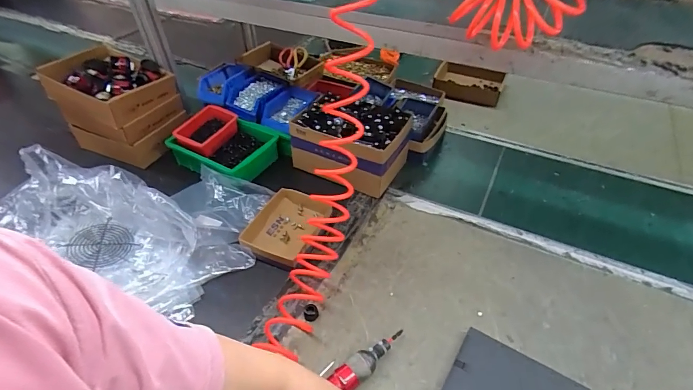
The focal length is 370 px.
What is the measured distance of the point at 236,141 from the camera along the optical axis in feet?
3.232

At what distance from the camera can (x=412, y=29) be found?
0.641m

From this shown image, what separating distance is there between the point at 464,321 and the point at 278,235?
1.340ft

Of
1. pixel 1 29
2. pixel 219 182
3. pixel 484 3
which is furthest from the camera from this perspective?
pixel 1 29

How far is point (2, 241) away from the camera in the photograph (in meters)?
0.210

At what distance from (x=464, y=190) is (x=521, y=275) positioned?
9.54 inches

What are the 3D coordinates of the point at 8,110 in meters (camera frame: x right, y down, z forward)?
(-1.096, -0.273, 1.210)

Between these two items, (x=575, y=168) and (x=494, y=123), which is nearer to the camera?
(x=575, y=168)

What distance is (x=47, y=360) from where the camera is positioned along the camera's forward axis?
192 mm

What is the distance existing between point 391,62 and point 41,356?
121.0 cm

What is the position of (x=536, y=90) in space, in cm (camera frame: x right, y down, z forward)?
(56.8, -31.2, 111.7)

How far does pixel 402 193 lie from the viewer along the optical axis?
0.899 meters

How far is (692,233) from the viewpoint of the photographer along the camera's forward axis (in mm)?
778

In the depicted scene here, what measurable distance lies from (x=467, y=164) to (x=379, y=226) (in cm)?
32.0

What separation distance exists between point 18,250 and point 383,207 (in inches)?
27.96

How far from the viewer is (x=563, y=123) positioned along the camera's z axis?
1.046 meters

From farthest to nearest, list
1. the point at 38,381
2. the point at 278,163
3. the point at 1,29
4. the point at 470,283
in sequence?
the point at 1,29 > the point at 278,163 > the point at 470,283 > the point at 38,381

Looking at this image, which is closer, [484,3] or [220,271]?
[484,3]

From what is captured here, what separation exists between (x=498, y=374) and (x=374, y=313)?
22.1 cm

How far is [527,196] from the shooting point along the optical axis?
35.06 inches

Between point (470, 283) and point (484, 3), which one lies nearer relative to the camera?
point (484, 3)

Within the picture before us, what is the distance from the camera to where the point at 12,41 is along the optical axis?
5.190ft

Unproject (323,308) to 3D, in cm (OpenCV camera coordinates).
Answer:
(-4.3, 21.1, 69.1)
